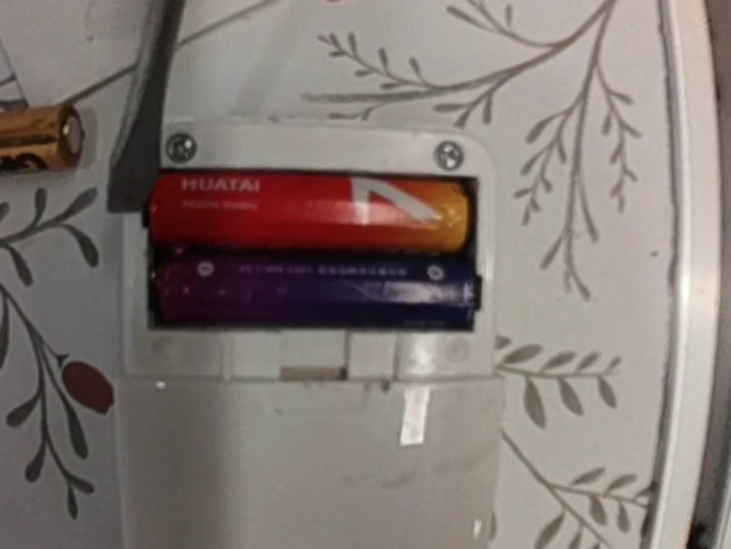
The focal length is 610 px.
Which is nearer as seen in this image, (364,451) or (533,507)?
(364,451)

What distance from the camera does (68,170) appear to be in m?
0.09

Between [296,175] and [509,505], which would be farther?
[509,505]

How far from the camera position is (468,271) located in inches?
3.31

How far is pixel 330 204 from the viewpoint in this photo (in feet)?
0.26

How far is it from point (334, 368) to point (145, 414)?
0.086 feet

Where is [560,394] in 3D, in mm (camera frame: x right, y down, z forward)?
(34, 20, 100)

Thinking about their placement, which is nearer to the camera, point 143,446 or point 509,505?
point 143,446

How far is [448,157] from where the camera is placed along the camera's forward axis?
0.08 meters

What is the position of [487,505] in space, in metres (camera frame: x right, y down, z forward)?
(0.018, 0.034, 0.084)

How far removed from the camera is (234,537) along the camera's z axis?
0.08 m

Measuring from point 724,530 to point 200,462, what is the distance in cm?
10.5

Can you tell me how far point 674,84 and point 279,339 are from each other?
0.273ft

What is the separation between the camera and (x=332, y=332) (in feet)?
0.27

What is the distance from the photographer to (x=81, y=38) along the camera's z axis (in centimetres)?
8.7

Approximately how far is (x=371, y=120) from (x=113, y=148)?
42 mm

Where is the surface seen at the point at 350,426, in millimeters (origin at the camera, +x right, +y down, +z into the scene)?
(-2, 20, 79)

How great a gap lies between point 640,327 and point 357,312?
5.3 centimetres

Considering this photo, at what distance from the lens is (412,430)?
0.266 ft

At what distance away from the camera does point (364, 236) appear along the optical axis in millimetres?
81

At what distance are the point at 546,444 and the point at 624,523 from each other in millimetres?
25
